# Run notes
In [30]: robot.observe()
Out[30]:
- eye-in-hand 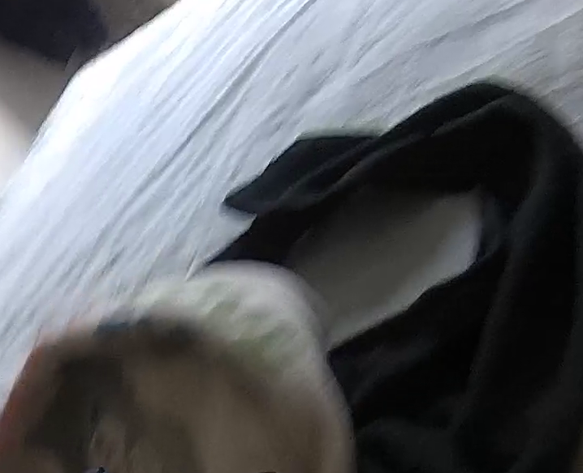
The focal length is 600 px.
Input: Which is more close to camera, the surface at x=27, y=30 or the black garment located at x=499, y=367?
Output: The black garment located at x=499, y=367.
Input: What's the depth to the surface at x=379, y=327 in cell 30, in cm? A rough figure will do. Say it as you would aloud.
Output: Twenty-four centimetres.
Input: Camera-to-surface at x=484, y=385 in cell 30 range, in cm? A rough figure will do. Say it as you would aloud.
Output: Nineteen centimetres.
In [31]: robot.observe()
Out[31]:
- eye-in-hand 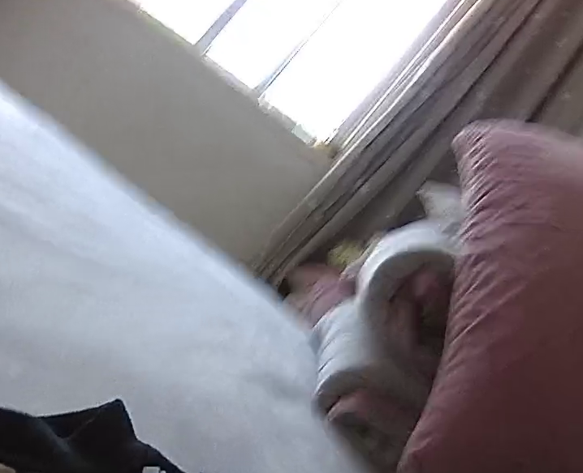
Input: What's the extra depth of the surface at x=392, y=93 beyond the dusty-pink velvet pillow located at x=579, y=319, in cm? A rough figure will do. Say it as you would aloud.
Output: One hundred sixty-nine centimetres.
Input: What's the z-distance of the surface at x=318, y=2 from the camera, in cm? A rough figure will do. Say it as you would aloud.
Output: Two hundred thirty-four centimetres.
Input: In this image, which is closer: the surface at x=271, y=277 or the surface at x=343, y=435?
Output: The surface at x=343, y=435.
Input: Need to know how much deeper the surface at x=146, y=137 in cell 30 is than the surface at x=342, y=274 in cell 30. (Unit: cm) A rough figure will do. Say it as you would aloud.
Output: Forty-four centimetres.
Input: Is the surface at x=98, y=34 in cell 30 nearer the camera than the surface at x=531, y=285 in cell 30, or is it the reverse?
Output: The surface at x=531, y=285 in cell 30.
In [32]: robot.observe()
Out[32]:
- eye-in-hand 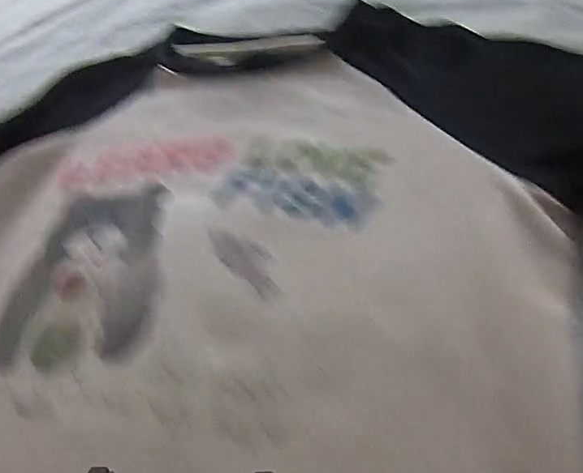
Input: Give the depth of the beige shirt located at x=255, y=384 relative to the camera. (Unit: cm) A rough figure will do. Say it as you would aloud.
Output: Twenty-two centimetres.
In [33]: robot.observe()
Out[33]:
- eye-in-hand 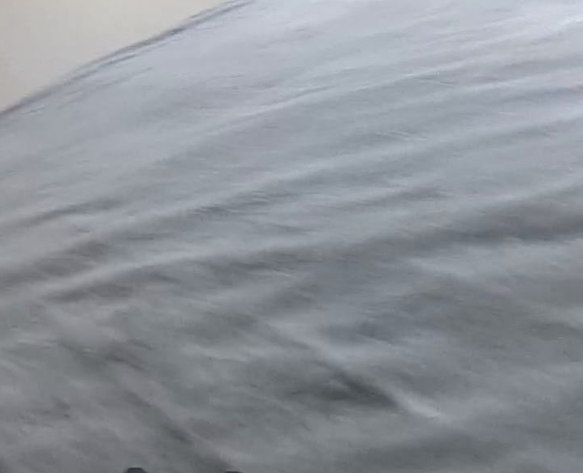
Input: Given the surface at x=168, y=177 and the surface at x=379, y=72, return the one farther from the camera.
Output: The surface at x=379, y=72.
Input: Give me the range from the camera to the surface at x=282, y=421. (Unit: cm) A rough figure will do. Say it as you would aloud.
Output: Eighteen centimetres.
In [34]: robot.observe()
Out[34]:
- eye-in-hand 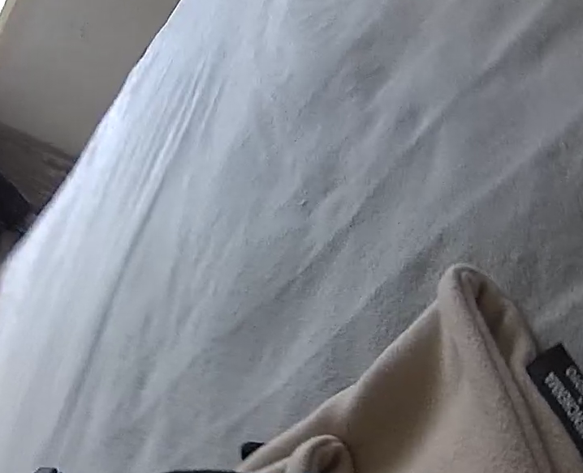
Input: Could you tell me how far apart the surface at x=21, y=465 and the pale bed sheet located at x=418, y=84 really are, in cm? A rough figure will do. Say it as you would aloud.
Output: Sixty centimetres.
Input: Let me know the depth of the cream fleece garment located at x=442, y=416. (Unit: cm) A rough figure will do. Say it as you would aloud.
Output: Fifteen centimetres.
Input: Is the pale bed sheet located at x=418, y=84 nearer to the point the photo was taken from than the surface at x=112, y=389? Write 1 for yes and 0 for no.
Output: 1
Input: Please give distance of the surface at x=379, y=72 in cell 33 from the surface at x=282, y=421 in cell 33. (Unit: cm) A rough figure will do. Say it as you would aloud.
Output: Thirty-seven centimetres.
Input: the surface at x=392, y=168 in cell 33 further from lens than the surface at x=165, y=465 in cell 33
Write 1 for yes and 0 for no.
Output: 1
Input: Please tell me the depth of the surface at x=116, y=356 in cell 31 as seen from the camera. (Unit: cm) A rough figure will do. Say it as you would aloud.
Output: Thirty-five centimetres.
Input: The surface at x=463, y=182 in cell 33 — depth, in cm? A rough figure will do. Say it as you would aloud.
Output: Thirty centimetres.
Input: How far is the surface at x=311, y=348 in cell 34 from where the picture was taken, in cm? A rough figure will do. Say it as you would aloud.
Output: Twenty-five centimetres.
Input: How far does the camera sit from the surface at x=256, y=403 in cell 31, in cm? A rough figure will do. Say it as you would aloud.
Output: Forty-nine centimetres.
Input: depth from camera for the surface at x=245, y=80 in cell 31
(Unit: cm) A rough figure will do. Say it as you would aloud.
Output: Two hundred thirty-three centimetres.
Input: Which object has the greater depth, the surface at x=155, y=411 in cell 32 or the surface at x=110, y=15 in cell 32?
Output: The surface at x=110, y=15 in cell 32.
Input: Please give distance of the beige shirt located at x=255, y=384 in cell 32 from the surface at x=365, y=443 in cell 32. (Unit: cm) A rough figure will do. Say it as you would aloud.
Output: Five centimetres.
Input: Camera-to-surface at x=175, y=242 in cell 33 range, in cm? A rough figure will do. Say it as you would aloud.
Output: Twenty-nine centimetres.
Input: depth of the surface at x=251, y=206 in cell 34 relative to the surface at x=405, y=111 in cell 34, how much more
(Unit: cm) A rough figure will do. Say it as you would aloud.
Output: Eleven centimetres.
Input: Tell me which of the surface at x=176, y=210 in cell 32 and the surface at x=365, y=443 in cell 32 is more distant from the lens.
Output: The surface at x=176, y=210 in cell 32.
